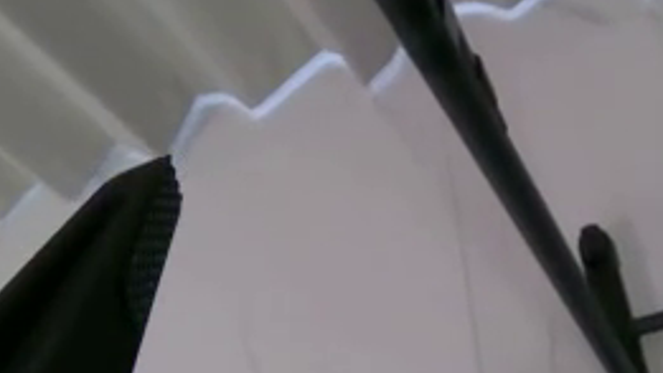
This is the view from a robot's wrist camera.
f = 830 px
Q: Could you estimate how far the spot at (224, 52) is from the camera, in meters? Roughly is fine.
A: 1.27 meters
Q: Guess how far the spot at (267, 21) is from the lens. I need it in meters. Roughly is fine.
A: 1.24 meters
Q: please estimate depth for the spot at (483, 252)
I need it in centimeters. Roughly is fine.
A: 101 centimeters
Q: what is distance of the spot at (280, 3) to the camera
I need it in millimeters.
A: 1218 millimeters
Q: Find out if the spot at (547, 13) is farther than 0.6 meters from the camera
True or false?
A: True
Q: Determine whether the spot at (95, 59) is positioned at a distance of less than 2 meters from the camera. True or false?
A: True
